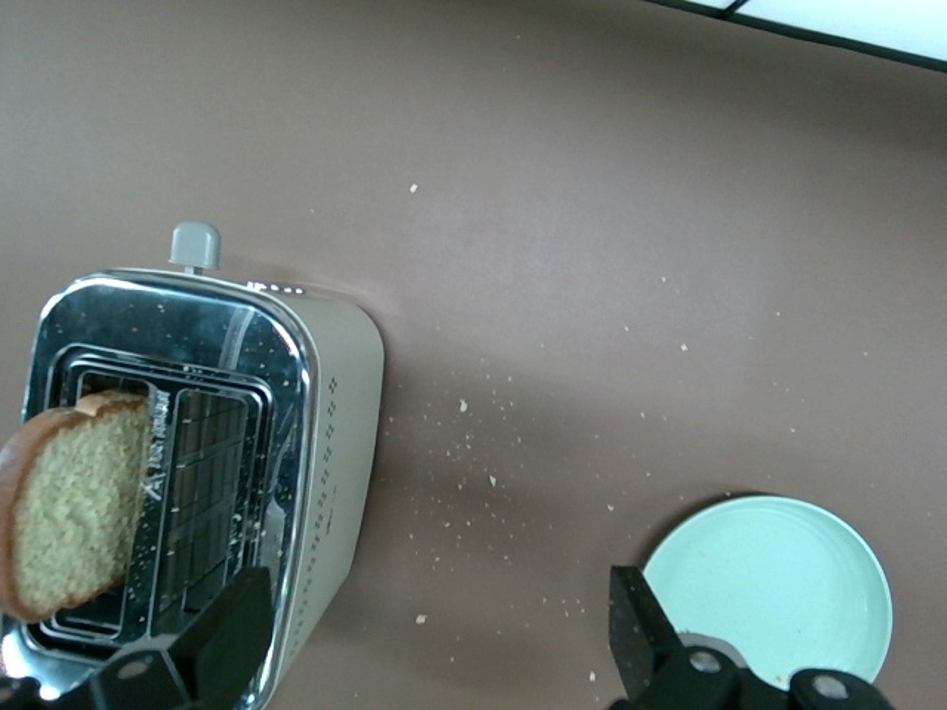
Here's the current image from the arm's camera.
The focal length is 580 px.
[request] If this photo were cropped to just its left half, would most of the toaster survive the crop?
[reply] yes
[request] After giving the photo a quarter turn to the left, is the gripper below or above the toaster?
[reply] above
